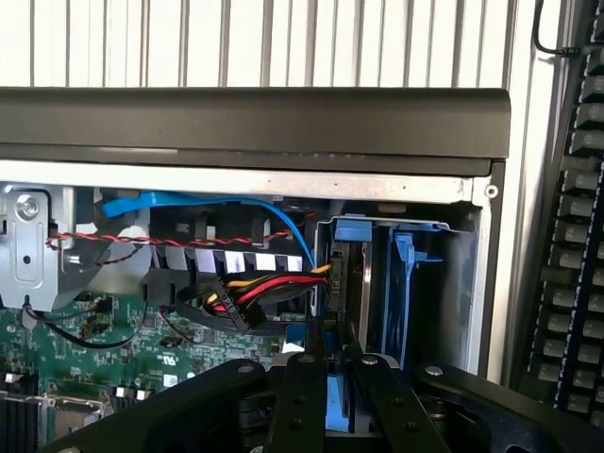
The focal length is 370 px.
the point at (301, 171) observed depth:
16 centimeters
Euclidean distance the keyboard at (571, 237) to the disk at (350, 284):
19 centimeters
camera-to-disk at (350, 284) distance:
18 centimeters
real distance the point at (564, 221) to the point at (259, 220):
23 centimeters
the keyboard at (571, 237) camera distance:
27 centimeters
